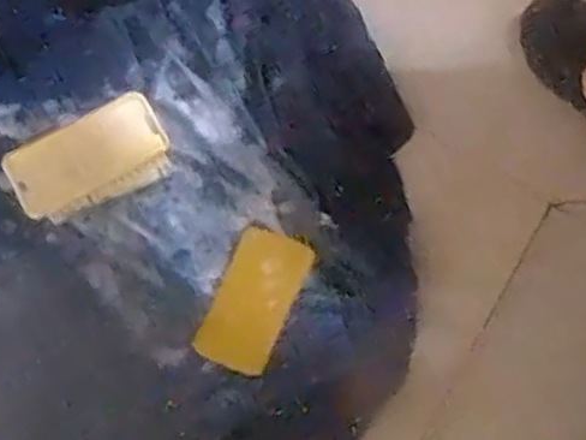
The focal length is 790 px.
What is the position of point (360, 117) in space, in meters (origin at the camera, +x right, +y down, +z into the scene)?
(0.051, -0.077, 0.596)

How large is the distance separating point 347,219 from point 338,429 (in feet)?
0.477

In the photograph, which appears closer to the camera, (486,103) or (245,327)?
(245,327)

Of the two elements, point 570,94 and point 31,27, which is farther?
point 570,94

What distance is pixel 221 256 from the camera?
0.562m

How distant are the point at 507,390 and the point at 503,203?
0.439ft

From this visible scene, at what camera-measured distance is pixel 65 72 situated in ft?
1.824

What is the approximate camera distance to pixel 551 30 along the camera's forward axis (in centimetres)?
59.4

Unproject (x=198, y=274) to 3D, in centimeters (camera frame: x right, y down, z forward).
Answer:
(-6.7, 3.9, 56.0)

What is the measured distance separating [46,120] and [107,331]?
0.516ft

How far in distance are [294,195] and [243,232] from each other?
0.046 metres

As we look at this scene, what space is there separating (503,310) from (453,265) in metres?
0.047

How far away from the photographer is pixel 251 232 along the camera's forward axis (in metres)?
0.560

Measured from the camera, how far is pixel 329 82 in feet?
1.985

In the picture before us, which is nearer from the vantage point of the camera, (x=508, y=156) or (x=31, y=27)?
(x=31, y=27)

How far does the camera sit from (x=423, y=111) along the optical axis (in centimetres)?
60.3

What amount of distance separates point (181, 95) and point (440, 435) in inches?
11.92

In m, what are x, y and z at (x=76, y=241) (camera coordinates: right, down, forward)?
(-0.155, 0.015, 0.559)

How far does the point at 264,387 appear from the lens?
54.0 centimetres

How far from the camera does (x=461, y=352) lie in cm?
55.4

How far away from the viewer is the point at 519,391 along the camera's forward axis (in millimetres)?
544
